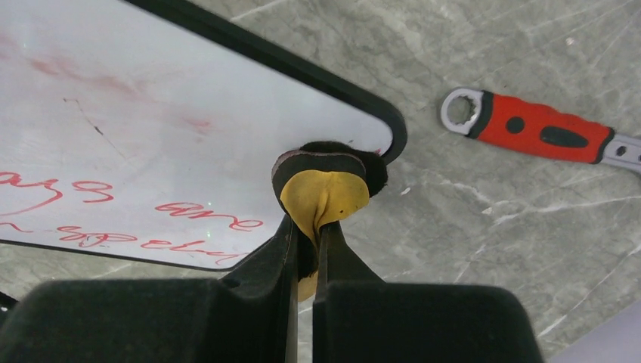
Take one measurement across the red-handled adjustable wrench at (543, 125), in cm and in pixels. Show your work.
Physical size: about 3.5 cm
Edges: (536, 155), (549, 107)
Size in the image = sqrt((549 - 536)^2 + (155 - 107)^2) = 50 px
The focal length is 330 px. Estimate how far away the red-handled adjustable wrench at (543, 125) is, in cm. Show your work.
Distance from the camera = focal length * physical size / size in the image = 330 * 3.5 / 50 = 23.1 cm
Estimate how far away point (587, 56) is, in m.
0.231
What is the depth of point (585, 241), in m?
0.289
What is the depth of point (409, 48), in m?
0.218
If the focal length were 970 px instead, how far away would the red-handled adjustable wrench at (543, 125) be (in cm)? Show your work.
Distance from the camera = focal length * physical size / size in the image = 970 * 3.5 / 50 = 67.9 cm
